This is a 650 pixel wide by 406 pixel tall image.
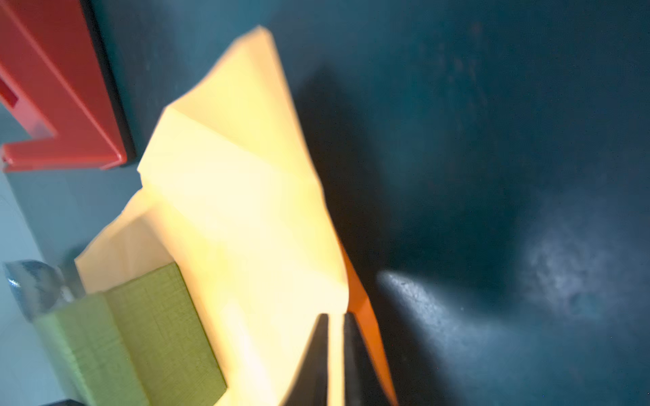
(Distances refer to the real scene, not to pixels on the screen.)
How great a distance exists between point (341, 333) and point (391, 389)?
68 millimetres

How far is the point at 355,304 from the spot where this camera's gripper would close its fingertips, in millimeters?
19

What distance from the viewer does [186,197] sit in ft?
0.53

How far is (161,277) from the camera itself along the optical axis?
187 millimetres

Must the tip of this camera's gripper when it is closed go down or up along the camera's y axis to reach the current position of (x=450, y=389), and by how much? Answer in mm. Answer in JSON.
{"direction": "down", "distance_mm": 34}

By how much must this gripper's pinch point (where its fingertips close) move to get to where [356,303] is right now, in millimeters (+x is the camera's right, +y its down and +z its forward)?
(12, -2, 16)

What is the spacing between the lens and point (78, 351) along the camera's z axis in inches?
6.02

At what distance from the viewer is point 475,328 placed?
95mm

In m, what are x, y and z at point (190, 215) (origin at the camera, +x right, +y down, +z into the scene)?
(-0.104, 0.013, 0.164)

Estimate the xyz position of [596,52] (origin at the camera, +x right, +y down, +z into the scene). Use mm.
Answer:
(74, -38, 64)

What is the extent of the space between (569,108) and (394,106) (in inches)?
2.09

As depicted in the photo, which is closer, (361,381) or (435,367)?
(361,381)

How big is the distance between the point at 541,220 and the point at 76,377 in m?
0.27

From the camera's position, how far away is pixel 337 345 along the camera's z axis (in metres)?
0.07

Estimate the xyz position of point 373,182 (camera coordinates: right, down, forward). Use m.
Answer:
(0.018, -0.006, 0.103)

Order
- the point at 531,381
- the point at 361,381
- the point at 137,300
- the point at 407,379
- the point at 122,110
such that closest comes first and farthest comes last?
the point at 361,381, the point at 531,381, the point at 407,379, the point at 137,300, the point at 122,110

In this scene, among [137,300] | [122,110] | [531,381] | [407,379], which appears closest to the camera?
[531,381]

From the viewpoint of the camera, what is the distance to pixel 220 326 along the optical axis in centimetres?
18.7

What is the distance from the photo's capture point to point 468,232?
0.09 m

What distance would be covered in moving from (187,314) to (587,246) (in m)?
0.25

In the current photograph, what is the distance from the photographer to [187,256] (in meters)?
0.18

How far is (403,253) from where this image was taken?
0.10 meters

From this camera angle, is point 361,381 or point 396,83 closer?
point 361,381

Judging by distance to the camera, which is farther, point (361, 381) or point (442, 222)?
point (442, 222)

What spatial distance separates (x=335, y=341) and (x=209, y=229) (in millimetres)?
117

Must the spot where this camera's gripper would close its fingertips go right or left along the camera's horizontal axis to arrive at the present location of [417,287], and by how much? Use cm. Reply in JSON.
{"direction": "right", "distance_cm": 3.9}

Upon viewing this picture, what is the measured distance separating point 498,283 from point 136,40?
0.27 meters
